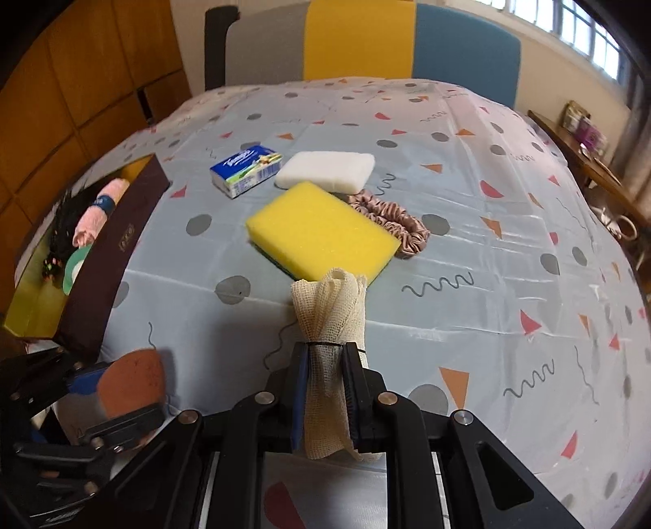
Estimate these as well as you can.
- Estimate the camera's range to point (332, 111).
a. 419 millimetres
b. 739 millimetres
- a
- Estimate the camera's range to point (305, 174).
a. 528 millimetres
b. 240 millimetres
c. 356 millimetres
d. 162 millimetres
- b
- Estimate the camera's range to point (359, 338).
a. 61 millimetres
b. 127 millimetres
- b
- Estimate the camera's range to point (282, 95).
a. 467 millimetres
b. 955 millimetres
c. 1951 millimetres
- a
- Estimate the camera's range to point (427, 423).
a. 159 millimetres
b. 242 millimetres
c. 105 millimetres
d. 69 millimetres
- d
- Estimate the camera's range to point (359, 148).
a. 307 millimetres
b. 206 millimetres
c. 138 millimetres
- a
